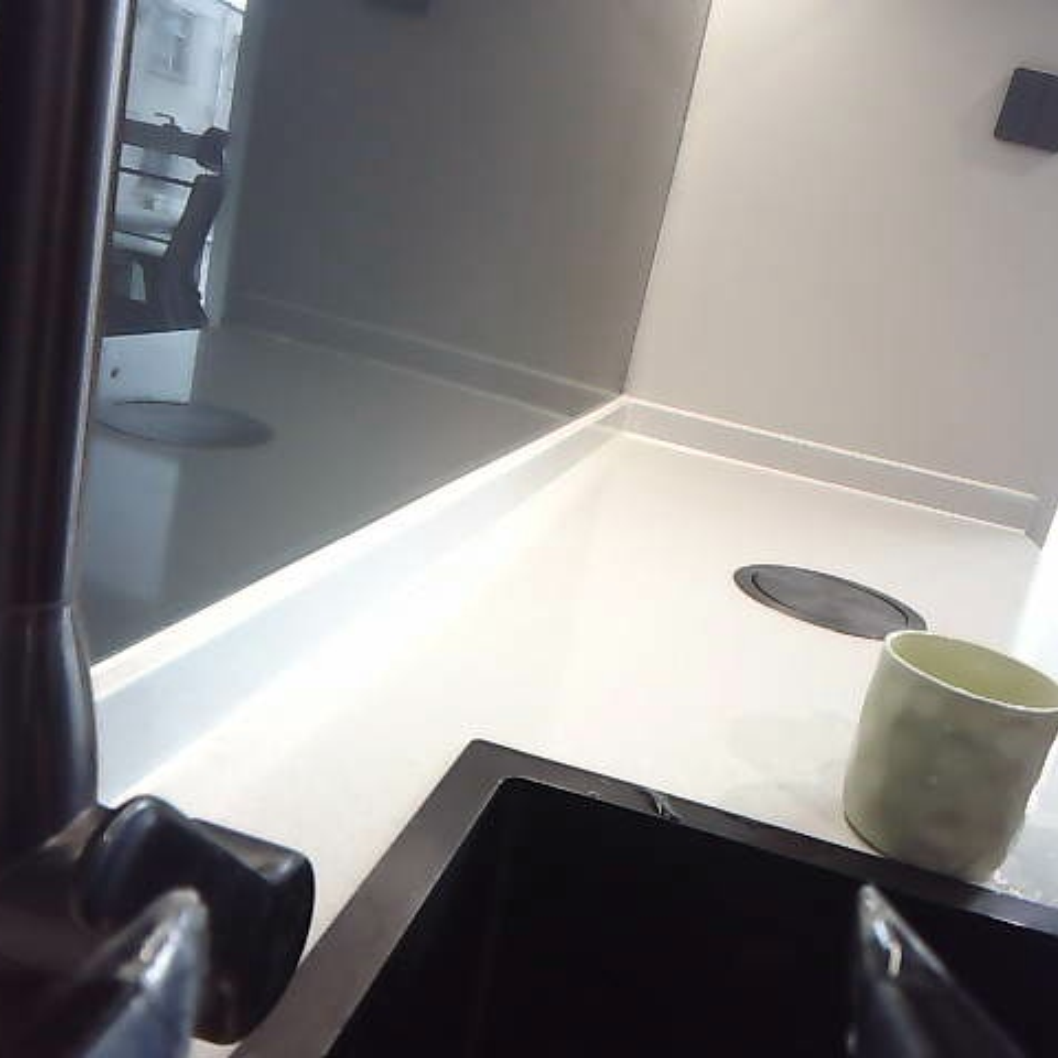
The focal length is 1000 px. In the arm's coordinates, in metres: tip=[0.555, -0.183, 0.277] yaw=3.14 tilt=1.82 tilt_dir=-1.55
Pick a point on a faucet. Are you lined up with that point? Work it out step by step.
Faucet: at (18, 549)
Where the gripper would land if lowered straight down: below the picture
Gap right in the picture ~ -0.118 m
Gap up in the picture ~ 0.122 m
Picture right, in the arm's axes = (cos(yaw), sin(yaw)) = (cos(3.14), sin(3.14)) = (-1.000, 0.002)
Picture up, in the arm's axes = (-sin(yaw), cos(yaw)) = (-0.002, -1.000)
Move = gap right * picture right + gap up * picture up = -0.118 * (-1.000, 0.002) + 0.122 * (-0.002, -1.000) = (0.118, -0.122) m
Goal = tip + move = (0.555, -0.183) + (0.118, -0.122) = (0.673, -0.305) m
Length of the move = sqrt(0.118**2 + (-0.122)**2) = 0.170 m
Lined up (within 0.02 m)? 0.170 >= 0.02, so no
